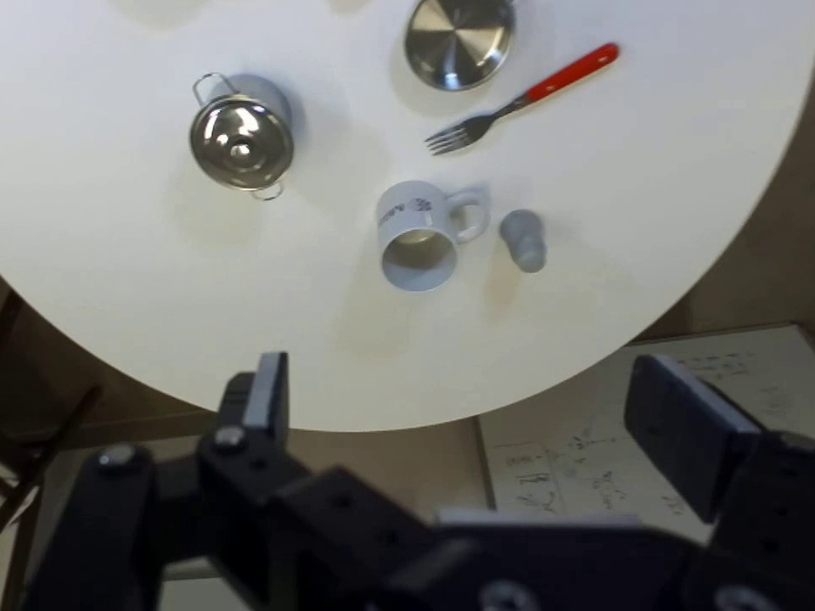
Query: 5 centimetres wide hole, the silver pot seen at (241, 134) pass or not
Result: no
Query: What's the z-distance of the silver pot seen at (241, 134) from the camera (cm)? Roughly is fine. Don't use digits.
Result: fifty-five centimetres
